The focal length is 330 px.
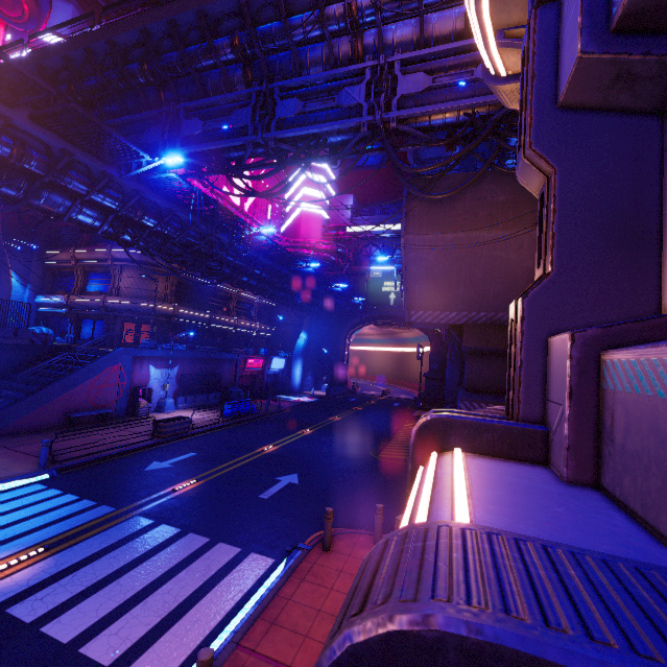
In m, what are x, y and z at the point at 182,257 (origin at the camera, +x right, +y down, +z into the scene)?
(-9.25, -4.65, 20.41)

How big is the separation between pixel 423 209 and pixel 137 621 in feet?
52.3

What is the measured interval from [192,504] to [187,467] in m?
3.83

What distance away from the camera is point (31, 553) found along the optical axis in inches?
321

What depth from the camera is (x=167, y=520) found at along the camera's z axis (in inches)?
404

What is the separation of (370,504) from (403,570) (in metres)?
13.2

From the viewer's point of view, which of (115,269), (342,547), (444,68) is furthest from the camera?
(115,269)

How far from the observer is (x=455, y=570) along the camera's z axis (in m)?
0.72

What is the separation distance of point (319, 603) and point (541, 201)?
834 centimetres

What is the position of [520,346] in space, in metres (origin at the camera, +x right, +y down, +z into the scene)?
(1.18, 0.08, 2.11)

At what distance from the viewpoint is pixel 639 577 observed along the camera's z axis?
0.73 meters

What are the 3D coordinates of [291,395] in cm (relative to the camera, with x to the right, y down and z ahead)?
(-538, 794, 4299)

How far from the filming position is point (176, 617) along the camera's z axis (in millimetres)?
6664

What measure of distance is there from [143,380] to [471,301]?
22.4 metres

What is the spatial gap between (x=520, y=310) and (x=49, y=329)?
42.6 meters

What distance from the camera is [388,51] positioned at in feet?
42.0

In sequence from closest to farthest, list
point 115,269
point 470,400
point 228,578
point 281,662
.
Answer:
point 281,662
point 228,578
point 470,400
point 115,269

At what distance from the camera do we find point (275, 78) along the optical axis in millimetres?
13936

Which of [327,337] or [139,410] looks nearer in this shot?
[139,410]

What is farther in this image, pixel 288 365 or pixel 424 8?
pixel 288 365

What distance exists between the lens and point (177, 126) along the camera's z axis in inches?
617

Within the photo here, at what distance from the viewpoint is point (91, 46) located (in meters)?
15.4
